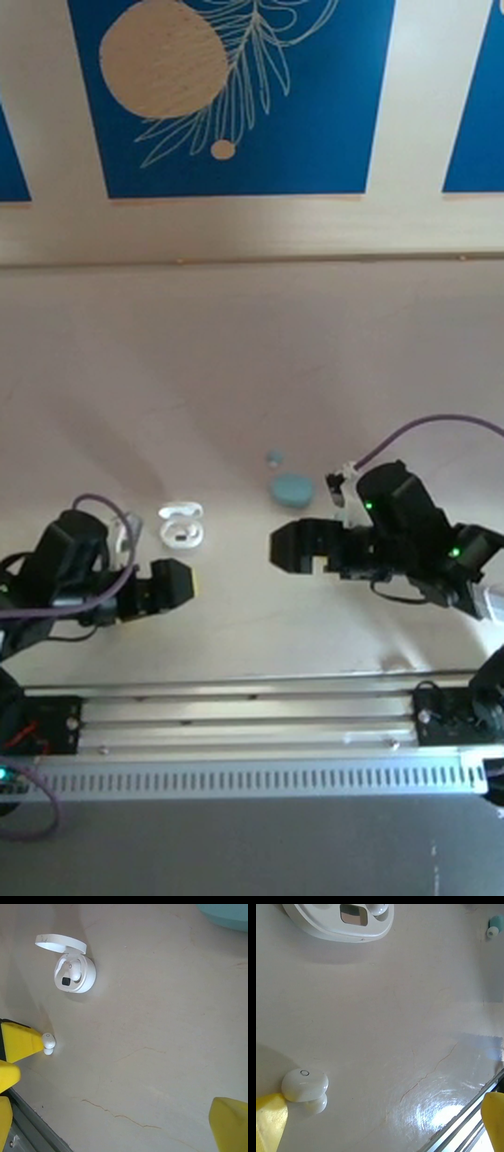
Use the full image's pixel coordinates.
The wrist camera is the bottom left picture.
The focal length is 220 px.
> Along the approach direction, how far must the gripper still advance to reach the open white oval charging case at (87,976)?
around 148 mm
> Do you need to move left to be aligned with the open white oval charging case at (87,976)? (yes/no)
yes
